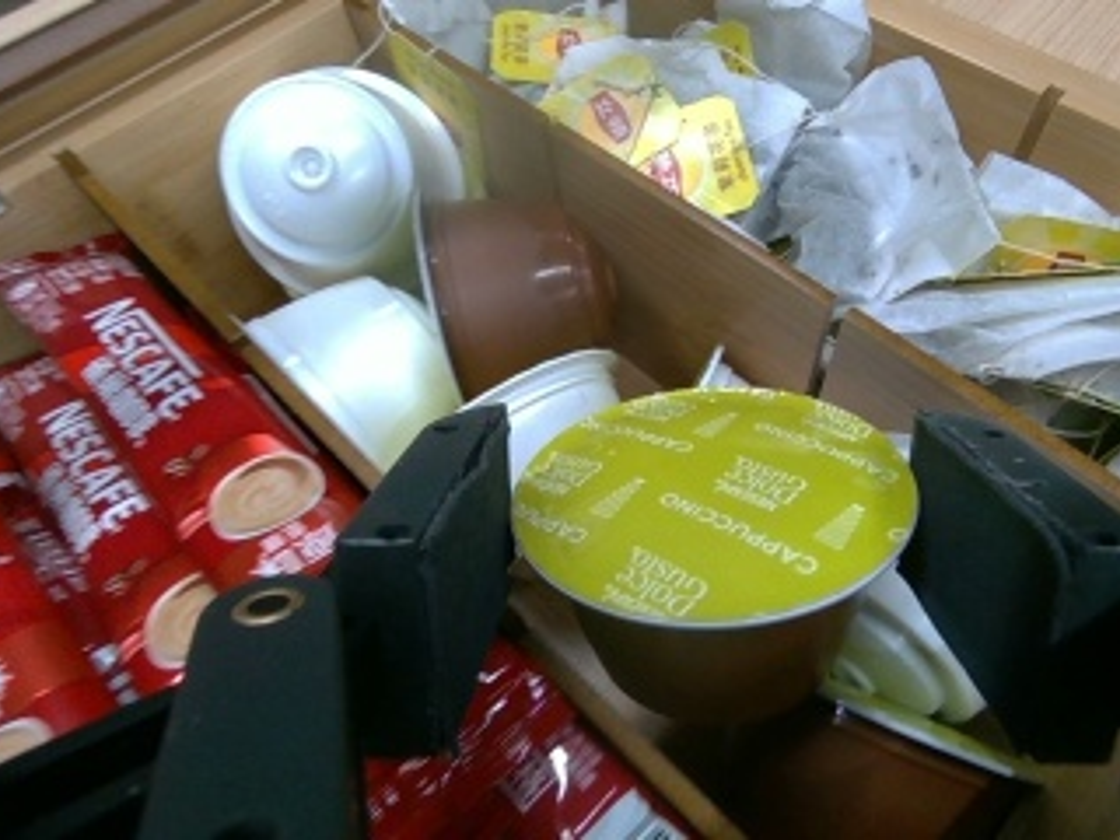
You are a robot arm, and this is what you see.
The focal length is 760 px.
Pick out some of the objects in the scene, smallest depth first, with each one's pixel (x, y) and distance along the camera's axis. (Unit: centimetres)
- white tea bag: [876, 197], 14.7 cm
- yellow tea bag tag: [708, 162], 16.4 cm
- white tea bag: [771, 113], 16.6 cm
- yellow tea bag tag: [414, 68], 16.8 cm
- yellow tea bag tag: [621, 106], 17.1 cm
- yellow tea bag tag: [733, 40], 17.4 cm

